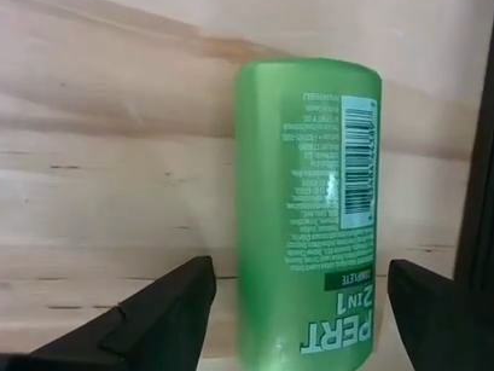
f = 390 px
1. Is the green bottle within a radius of 0.9 cm around the gripper fingertips? Return a boolean.
False
